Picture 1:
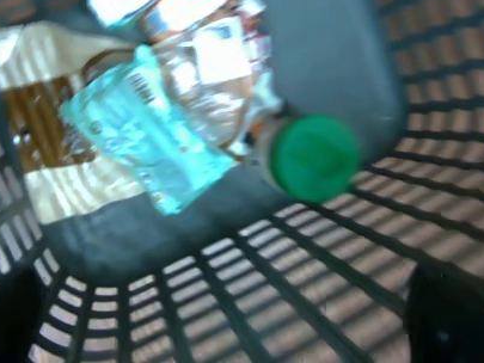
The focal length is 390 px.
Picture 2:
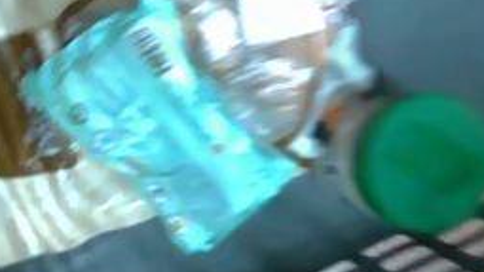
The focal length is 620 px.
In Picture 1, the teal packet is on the left.
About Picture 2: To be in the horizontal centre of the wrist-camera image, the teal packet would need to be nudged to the right.
